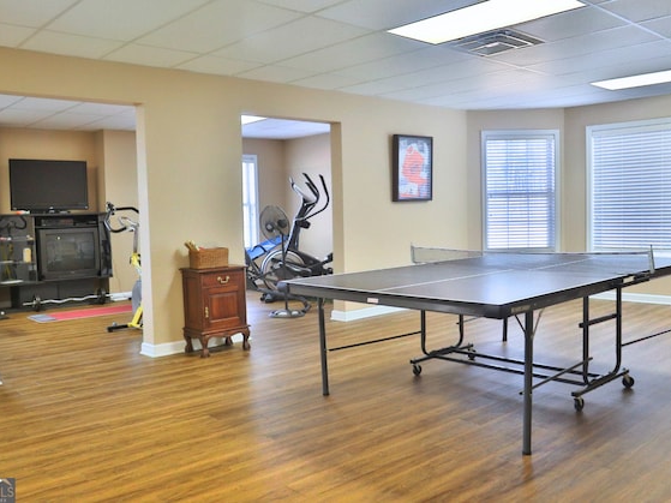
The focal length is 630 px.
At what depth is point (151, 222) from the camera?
5.23m

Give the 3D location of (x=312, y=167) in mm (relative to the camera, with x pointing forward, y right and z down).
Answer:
(10089, -367, -1347)

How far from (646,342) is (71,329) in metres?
5.59

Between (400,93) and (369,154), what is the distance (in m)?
0.73

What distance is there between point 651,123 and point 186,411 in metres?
6.35

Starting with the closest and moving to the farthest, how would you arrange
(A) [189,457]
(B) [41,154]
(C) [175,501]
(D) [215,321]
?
1. (C) [175,501]
2. (A) [189,457]
3. (D) [215,321]
4. (B) [41,154]

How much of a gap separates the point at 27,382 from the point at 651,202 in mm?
6874

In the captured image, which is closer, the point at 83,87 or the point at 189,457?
the point at 189,457

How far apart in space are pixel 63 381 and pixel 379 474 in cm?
279

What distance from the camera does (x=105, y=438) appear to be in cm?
337

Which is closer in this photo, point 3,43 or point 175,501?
point 175,501

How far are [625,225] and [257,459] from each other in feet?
20.6

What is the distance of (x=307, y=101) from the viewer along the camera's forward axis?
6.29 meters

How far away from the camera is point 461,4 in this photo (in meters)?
3.77

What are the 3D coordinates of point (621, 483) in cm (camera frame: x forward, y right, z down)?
(271, 122, 99)

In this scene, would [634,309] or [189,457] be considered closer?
[189,457]

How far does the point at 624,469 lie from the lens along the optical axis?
2.85 metres

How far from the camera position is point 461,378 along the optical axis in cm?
439

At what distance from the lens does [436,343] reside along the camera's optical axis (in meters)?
5.47

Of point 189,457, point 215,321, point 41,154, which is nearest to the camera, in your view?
point 189,457

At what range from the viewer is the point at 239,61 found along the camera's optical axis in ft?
16.7

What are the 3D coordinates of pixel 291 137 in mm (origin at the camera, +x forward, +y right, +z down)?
(10270, -726, -1862)

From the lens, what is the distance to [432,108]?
300 inches
